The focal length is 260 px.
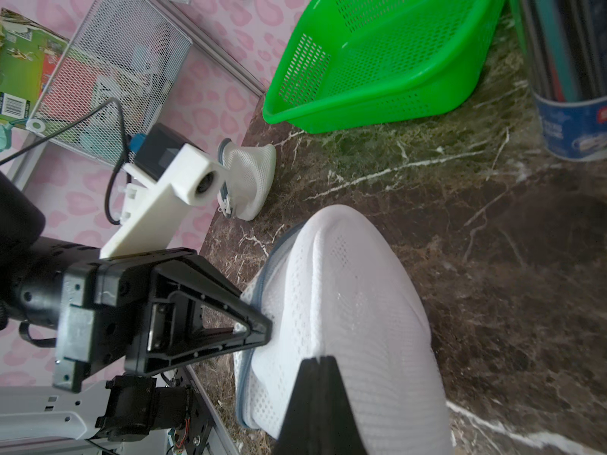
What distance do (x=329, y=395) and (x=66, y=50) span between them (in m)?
0.765

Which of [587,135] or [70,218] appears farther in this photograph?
[70,218]

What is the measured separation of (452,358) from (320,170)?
325 mm

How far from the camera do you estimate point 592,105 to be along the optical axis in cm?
15.2

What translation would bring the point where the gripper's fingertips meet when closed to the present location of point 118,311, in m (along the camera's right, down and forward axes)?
(-0.111, -0.006, 0.056)

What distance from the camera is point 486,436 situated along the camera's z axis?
187 mm

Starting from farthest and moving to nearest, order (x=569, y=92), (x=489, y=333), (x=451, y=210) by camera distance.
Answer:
(x=451, y=210)
(x=489, y=333)
(x=569, y=92)

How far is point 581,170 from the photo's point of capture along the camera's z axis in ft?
0.642

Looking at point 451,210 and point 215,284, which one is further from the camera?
point 451,210

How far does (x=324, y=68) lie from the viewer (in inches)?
20.61

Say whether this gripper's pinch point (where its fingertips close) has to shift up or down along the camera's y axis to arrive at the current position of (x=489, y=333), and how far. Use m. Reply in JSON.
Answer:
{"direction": "down", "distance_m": 0.031}

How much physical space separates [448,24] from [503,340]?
1.223ft

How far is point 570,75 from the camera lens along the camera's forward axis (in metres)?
0.144

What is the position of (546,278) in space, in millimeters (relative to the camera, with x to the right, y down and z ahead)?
(189, 37, 191)

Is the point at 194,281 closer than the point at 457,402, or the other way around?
the point at 194,281

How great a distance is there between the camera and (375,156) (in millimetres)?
368

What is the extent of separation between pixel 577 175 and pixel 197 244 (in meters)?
0.819

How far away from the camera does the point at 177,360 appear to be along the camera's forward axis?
169mm

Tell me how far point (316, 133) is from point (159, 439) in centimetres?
61.8

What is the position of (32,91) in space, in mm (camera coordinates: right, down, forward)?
(-525, -248, 516)

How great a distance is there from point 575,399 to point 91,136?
2.598 feet

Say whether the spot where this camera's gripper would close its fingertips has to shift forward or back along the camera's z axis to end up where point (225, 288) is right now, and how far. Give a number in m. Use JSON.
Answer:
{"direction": "forward", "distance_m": 0.089}

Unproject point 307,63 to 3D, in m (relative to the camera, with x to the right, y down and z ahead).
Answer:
(0.009, -0.306, 0.509)

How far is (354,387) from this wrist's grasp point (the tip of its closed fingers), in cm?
1.7

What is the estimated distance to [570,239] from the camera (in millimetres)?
188

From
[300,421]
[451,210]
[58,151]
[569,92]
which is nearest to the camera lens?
[300,421]

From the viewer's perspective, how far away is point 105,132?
56.9 cm
